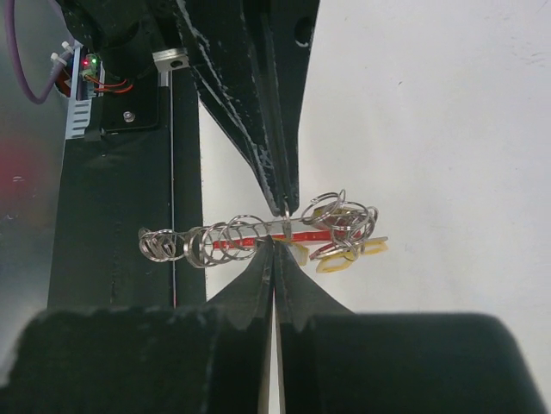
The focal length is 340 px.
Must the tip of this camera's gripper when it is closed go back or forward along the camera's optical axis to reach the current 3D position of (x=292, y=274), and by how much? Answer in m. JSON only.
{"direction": "back", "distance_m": 0.045}

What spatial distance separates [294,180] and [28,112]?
0.433 m

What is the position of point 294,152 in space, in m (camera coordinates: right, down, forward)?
(0.008, -0.025, 0.144)

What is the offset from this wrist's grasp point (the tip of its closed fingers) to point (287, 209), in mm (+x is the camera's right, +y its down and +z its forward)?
(7, -19, 11)

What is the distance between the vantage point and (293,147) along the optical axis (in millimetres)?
143

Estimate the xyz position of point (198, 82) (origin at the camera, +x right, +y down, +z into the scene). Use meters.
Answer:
(-0.037, -0.062, 0.161)

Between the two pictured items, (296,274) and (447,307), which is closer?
(296,274)

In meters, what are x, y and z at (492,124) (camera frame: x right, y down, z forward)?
(0.278, -0.112, 0.429)

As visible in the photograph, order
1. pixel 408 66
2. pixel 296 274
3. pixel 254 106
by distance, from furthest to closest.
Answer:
pixel 408 66, pixel 254 106, pixel 296 274

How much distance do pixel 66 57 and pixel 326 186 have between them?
38.8cm

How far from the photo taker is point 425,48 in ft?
1.531

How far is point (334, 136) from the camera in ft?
1.378

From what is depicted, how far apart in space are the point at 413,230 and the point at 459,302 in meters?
0.089

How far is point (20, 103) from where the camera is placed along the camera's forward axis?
16.70 inches

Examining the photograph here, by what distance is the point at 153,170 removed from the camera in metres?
0.394

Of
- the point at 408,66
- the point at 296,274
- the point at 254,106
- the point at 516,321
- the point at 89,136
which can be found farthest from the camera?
the point at 408,66

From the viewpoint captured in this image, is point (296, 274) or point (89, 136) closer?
point (296, 274)

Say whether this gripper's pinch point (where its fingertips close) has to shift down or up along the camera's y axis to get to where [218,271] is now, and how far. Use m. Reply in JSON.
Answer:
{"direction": "down", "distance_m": 0.047}

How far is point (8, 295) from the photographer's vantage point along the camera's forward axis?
349 mm

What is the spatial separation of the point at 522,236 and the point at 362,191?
7.48 inches

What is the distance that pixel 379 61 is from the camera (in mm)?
459

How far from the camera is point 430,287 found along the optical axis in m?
0.364

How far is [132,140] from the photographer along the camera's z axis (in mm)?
404

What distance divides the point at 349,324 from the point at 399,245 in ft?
1.213

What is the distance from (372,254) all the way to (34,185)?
1.299 ft

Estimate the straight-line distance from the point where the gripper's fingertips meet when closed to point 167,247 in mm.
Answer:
80

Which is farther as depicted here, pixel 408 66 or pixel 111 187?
pixel 408 66
